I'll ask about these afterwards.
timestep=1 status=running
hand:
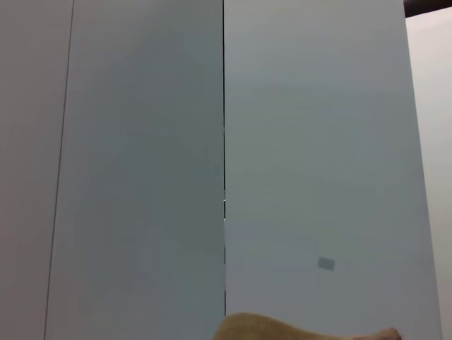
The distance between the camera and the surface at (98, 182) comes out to 59.3 cm.
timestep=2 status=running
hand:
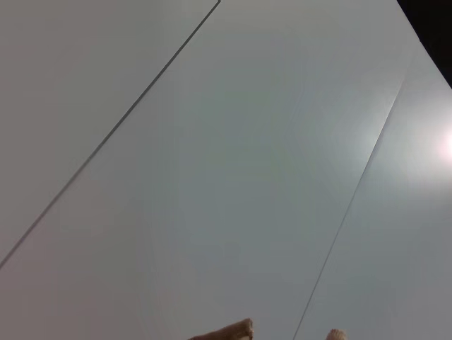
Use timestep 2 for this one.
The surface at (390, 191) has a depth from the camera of 83.6 cm.
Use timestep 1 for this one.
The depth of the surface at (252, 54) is 97.3 cm.
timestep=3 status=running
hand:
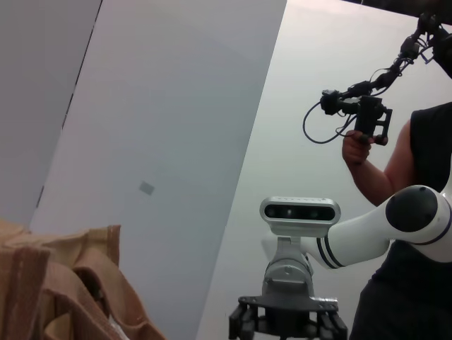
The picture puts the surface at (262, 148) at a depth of 253.3 cm.
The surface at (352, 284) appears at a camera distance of 244.3 cm.
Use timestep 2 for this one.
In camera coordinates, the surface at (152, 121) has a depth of 53.6 cm.
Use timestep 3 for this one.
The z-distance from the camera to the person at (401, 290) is 113.4 cm.
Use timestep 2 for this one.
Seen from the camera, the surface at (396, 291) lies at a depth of 80.9 cm.
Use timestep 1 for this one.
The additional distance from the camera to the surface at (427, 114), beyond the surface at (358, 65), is 153.7 cm.
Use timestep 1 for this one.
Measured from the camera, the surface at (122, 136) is 64.7 cm away.
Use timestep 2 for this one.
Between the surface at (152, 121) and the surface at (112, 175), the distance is 8.7 cm.
